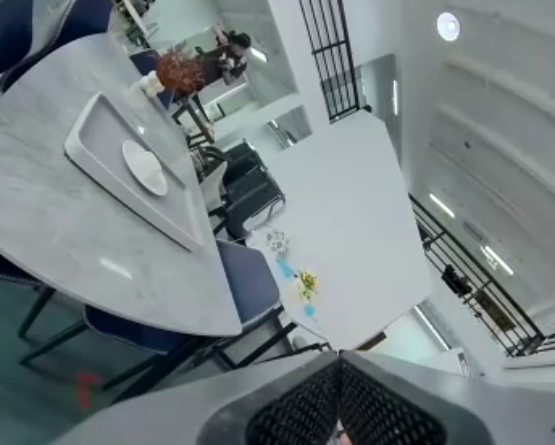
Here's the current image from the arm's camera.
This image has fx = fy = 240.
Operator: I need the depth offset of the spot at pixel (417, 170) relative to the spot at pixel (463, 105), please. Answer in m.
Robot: approximately 2.13 m
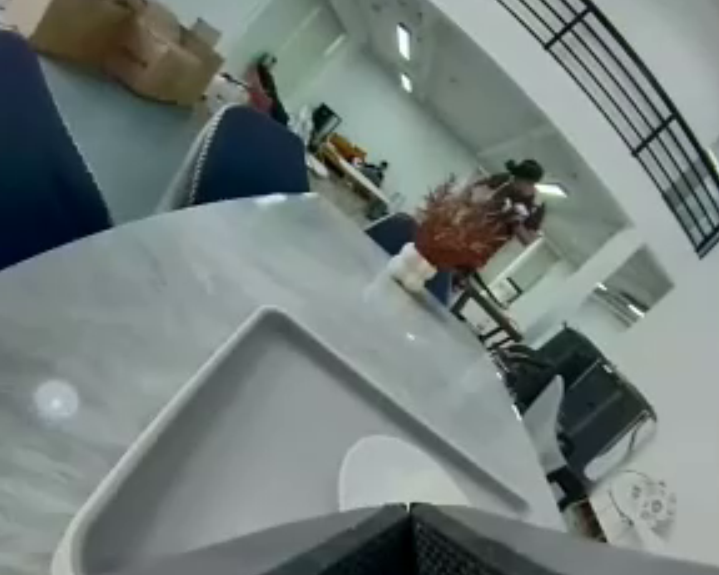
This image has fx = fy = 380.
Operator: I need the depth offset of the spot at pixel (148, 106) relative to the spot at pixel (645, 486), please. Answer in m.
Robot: approximately 0.56 m
